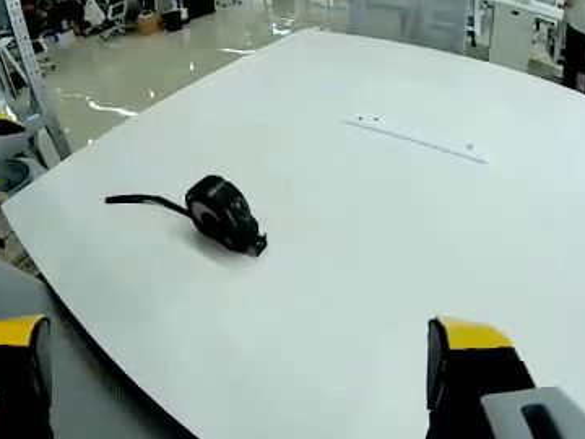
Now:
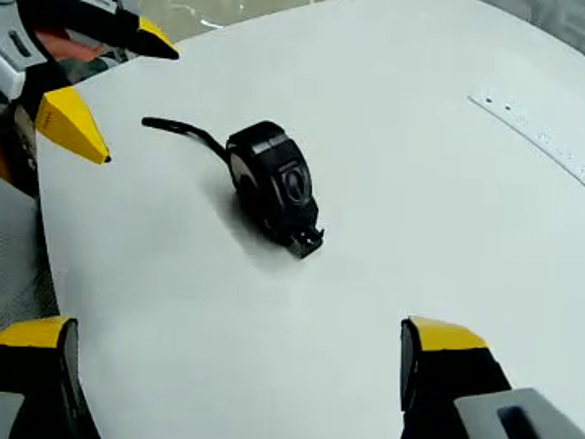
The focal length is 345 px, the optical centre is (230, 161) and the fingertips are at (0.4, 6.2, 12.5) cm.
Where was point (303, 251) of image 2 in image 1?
[256, 251]
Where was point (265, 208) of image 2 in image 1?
[225, 231]
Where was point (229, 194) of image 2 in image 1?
[192, 231]
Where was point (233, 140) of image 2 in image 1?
[191, 192]
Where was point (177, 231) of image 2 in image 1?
[166, 265]
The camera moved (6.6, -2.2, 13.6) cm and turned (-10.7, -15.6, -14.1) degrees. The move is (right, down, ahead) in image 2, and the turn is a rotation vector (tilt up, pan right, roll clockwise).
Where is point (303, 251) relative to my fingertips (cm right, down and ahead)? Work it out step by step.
In image 1: (256, 251)
Lens distortion: small
Without the rotation = (256, 251) rotated by (10.7, 15.6, 14.1) degrees = (336, 203)
Disparity in y = 203 - 251 = -48 px
Pixels from centre = 203 - 161 = 42 px
Depth = (focal length · move down - pixels from centre · move ahead) / disparity = (345 · (-2.2) - 42 · 13.6) / (-48) = (-759 - 571.2) / (-48) = -1330.2 / (-48) = 27.7 cm
Right of the camera ≈ 6.1 cm
Down from the camera ≈ 7.5 cm
Offset = (right, down, depth) - fingertips = (6.1, 7.5, 27.7) - (0.4, 6.2, 12.5) = (5.7, 1.3, 15.2) cm
If I closed now, would that point be between the fingertips? no
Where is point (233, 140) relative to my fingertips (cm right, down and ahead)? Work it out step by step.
In image 1: (191, 192)
Lens distortion: small
Without the rotation = (191, 192) rotated by (10.7, 15.6, 14.1) degrees = (286, 129)
Disparity in x = 286 - 233 = 53 px
Pixels from centre = 286 - 230 = 56 px
Depth = (focal length · move right - pixels from centre · move ahead) / disparity = (345 · 6.6 - 56 · 13.6) / 53 = (2277 - 761.6) / 53 = 1515.4 / 53 = 28.6 cm
Right of the camera = (x - centre x) · depth / focal length = (233 - 230) · 28.6 / 345 = 0.2 cm
Down from the camera = (y - centre y) · depth / focal length = (140 - 161) · 28.6 / 345 = -1.7 cm
Offset = (right, down, depth) - fingertips = (0.2, -1.7, 28.6) - (0.4, 6.2, 12.5) = (-0.2, -7.9, 16.1) cm
If I closed now, would that point be between the fingertips? no
